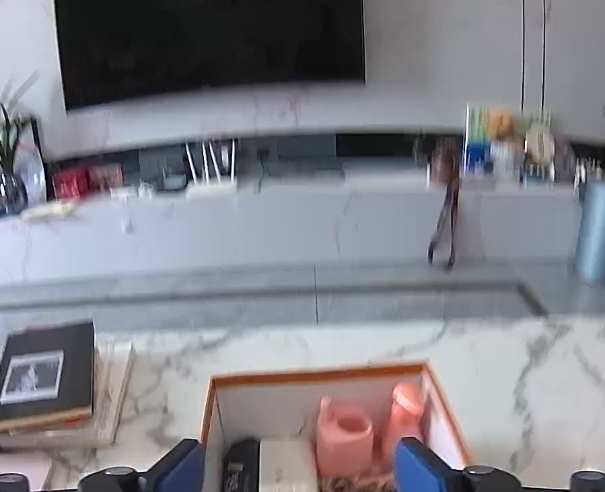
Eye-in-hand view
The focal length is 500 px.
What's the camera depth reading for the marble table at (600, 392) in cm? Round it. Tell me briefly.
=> 57 cm or so.
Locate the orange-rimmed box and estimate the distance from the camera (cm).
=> (331, 373), 46 cm
